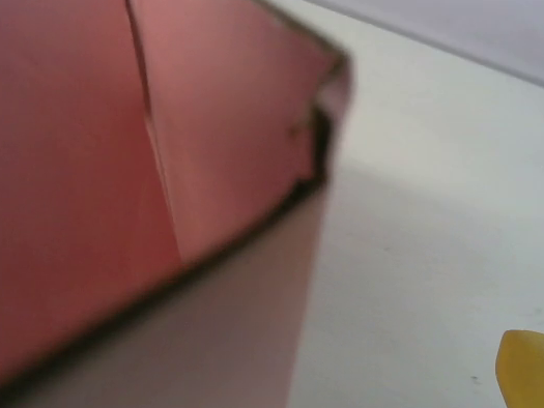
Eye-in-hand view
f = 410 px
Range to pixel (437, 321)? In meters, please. Roughly 0.256 m.
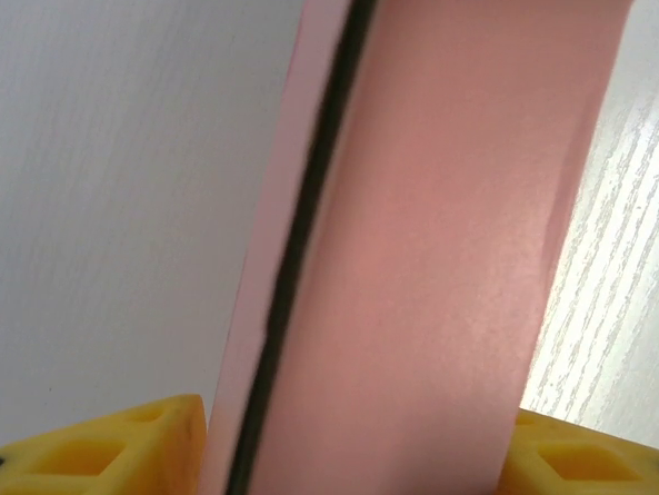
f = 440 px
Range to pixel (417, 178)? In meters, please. Roughly 0.061 m.
